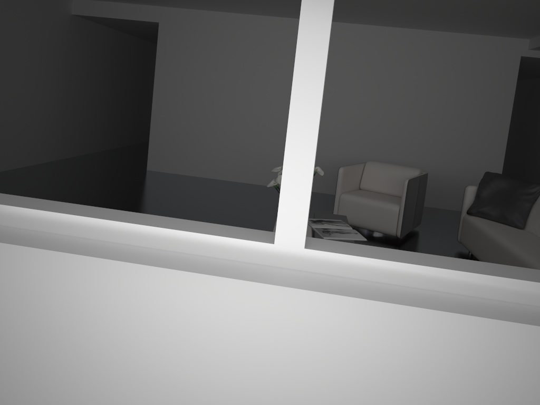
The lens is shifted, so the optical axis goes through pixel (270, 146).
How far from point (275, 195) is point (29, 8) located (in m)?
4.12

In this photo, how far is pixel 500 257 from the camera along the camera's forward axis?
3.74 meters

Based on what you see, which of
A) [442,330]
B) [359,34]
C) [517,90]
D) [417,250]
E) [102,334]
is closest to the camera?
[442,330]

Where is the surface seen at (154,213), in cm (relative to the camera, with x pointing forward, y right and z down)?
(483, -120, 69)

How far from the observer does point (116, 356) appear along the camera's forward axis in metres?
1.66

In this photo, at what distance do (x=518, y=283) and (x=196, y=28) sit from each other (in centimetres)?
638

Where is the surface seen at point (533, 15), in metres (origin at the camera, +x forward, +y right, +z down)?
(4.98, 2.83, -1.41)

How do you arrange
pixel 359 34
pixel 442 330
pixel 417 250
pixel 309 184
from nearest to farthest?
pixel 309 184, pixel 442 330, pixel 417 250, pixel 359 34

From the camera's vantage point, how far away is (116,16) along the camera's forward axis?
707cm

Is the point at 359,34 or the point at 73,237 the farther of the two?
the point at 359,34

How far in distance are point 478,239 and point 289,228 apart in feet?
11.7

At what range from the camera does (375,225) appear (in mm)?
4800

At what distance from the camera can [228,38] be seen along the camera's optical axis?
6.89m

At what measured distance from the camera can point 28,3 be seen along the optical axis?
6127 mm

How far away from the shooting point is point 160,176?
6.81 m

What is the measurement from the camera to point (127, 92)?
9455 millimetres

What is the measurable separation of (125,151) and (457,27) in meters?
6.24

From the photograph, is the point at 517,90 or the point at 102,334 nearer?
the point at 102,334

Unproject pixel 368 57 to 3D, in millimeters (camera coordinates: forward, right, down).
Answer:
(6662, 1411, -1285)

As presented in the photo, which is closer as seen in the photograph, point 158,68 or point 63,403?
point 63,403

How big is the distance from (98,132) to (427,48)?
5786mm

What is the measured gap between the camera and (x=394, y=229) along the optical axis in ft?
15.4

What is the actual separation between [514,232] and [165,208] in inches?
136
